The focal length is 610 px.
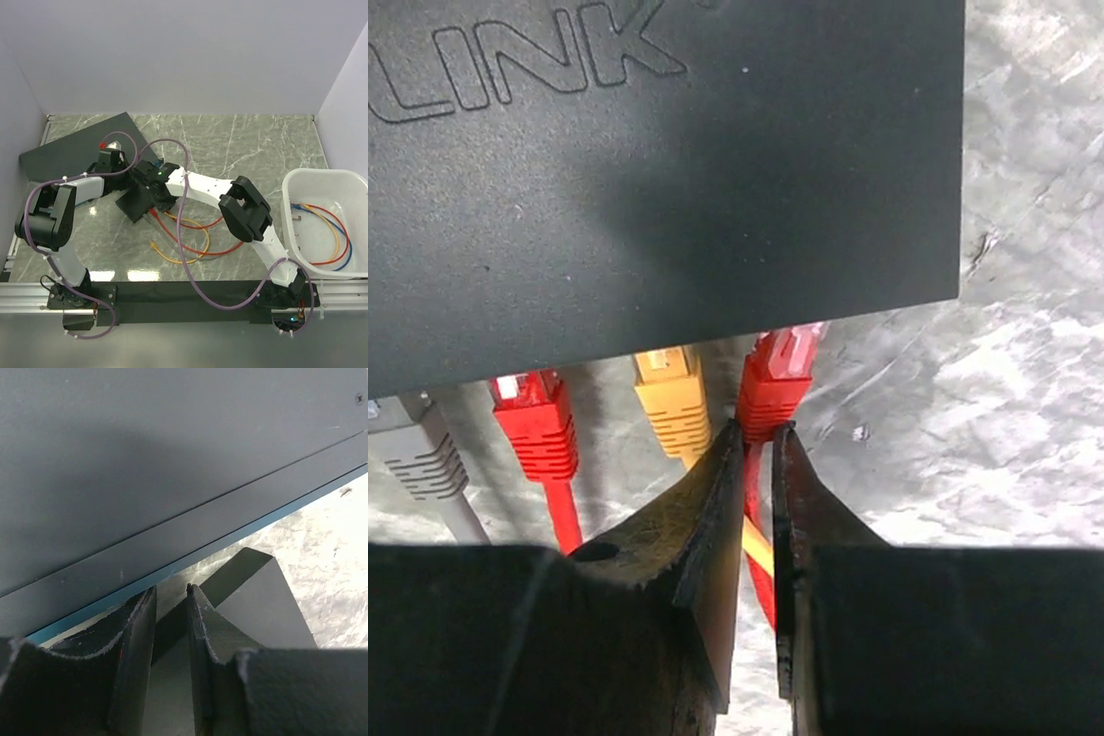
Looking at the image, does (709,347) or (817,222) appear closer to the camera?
(817,222)

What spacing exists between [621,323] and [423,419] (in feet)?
0.184

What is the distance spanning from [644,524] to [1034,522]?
14.0 centimetres

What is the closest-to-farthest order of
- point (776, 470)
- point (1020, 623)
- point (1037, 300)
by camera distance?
1. point (1020, 623)
2. point (776, 470)
3. point (1037, 300)

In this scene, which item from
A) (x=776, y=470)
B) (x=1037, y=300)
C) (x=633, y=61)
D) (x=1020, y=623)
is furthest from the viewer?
(x=1037, y=300)

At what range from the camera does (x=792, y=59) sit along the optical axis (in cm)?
8.3

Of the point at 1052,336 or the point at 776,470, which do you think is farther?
the point at 1052,336

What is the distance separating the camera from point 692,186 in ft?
0.305

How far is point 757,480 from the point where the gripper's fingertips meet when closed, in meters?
0.015

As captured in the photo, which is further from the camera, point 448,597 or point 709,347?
point 709,347

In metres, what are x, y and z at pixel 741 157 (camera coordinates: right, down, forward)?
(0.001, -0.032, 0.091)

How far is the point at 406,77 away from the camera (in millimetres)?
84

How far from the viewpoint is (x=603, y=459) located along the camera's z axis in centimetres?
15.7

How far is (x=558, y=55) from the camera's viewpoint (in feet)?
0.272

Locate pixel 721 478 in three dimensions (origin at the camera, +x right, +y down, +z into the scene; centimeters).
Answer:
(-0.2, 2.0, 10.7)

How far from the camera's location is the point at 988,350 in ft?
0.469

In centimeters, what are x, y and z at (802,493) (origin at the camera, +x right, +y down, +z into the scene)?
(1.1, 2.0, 9.8)

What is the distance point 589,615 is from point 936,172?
81mm

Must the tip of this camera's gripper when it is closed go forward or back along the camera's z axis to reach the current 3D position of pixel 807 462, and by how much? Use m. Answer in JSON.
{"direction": "back", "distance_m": 0.034}

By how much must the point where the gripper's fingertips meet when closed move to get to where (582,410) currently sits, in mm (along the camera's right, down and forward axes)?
(-42, -8, -1)

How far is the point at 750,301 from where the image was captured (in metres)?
0.103

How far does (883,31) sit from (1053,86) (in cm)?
5.1

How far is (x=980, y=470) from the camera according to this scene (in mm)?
165

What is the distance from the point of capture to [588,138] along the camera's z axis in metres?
0.089

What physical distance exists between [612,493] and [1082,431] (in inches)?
5.08

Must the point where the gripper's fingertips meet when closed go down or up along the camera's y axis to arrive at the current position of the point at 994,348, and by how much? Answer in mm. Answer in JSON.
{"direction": "up", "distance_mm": 23}
